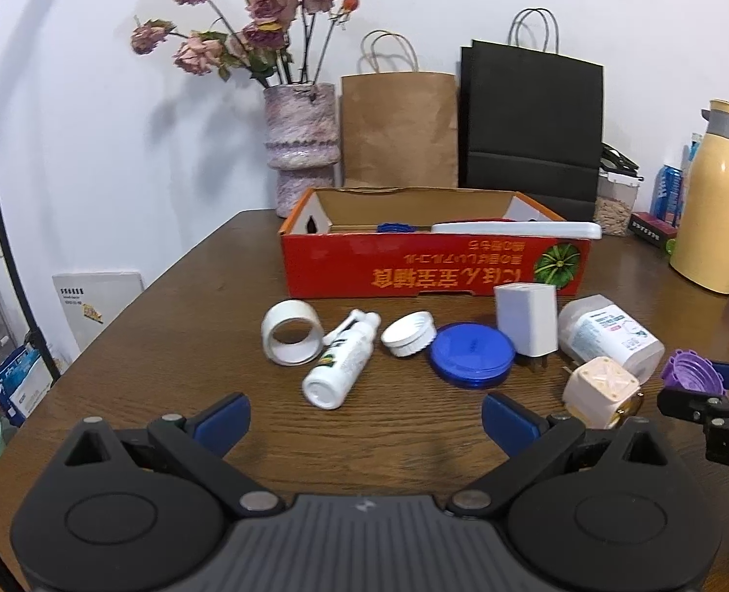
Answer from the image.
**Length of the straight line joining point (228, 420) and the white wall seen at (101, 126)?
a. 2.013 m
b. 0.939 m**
b. 0.939 m

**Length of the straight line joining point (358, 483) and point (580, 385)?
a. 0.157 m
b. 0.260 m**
a. 0.157 m

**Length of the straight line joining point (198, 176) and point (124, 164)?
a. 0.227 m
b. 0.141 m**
a. 0.227 m

